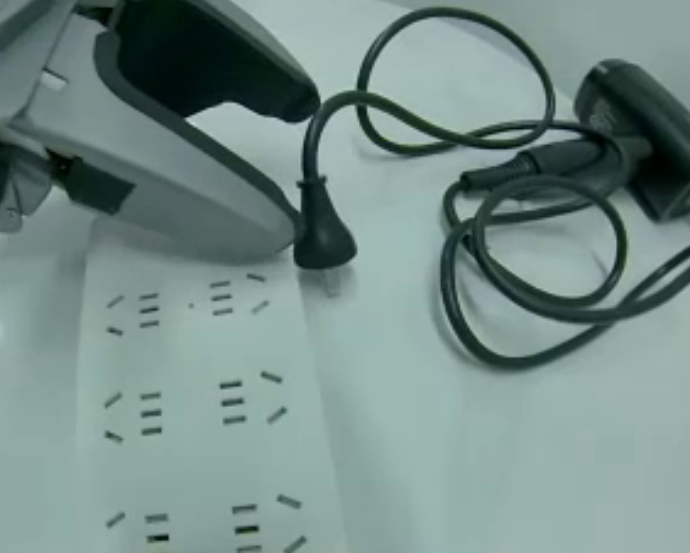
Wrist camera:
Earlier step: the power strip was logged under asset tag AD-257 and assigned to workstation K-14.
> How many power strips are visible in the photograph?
One power strip.
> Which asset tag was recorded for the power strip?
Asset tag AD-257.
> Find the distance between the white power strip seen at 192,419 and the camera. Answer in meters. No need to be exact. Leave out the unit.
0.11
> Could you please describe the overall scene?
A gripper at the upper left holds a black plug beside a long white power strip with several groups of slots. The plug's black cable loops across a pale surface, and a dark device with a cable lies at the right. The whole image has a greenish tint.
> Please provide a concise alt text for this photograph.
A gripper holds a black power plug above a white power strip on a pale surface.
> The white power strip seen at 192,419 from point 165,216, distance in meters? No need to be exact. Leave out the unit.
0.07
